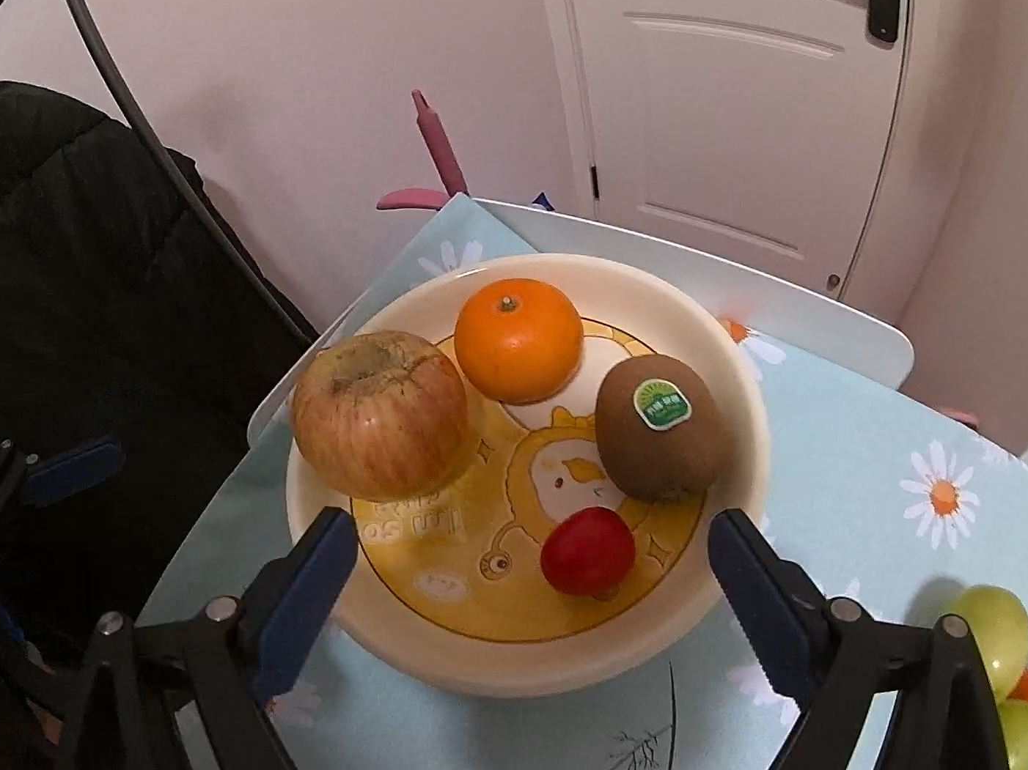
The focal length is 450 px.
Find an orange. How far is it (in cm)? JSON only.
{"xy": [518, 332], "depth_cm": 18.2}
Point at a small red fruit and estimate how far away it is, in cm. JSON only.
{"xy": [586, 554], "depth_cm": 14.0}
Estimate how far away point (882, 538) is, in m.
0.145
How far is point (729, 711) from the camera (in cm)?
12.4
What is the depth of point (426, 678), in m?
0.121
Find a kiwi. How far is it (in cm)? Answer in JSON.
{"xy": [660, 428], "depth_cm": 15.0}
